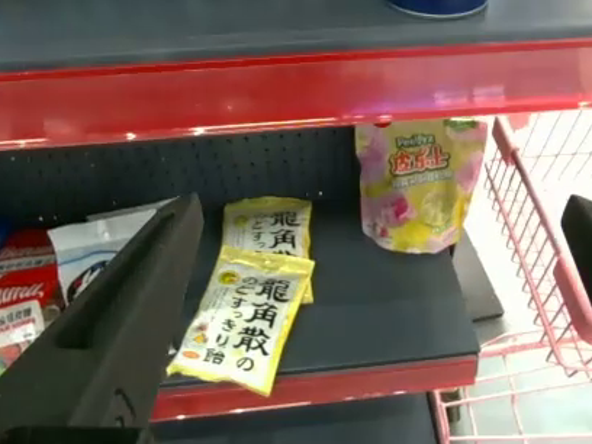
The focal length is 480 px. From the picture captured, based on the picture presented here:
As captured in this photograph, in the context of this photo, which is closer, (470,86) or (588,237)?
(588,237)

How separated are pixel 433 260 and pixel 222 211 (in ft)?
1.08

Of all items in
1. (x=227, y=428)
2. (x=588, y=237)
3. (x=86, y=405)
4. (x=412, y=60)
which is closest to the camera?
(x=86, y=405)

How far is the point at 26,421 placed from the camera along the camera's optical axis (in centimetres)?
6.8

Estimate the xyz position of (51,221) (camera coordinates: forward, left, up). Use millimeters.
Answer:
(783, 375, 0)

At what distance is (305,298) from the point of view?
637 millimetres

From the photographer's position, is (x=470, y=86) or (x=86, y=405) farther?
(x=470, y=86)

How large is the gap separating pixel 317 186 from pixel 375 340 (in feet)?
0.86

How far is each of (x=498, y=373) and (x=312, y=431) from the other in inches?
16.93

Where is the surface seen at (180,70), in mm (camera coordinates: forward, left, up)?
(267, 61, 81)

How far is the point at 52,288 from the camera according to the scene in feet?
2.12

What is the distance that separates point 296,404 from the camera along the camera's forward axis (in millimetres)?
589

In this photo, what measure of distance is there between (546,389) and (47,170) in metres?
1.01

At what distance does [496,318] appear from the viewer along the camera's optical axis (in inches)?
44.93

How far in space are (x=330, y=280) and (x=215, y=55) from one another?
1.458 feet

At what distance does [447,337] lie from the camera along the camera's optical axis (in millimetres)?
590

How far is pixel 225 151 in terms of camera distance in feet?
2.31

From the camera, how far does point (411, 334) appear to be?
1.963 feet

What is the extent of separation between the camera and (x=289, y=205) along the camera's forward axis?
73.8 cm

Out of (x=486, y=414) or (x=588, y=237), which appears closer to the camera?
(x=588, y=237)

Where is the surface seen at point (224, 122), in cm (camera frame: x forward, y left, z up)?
(27.8, 4.0, 5.6)

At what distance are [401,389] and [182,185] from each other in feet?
1.41

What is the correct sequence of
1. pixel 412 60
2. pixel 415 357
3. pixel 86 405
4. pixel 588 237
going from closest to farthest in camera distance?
pixel 86 405
pixel 588 237
pixel 412 60
pixel 415 357
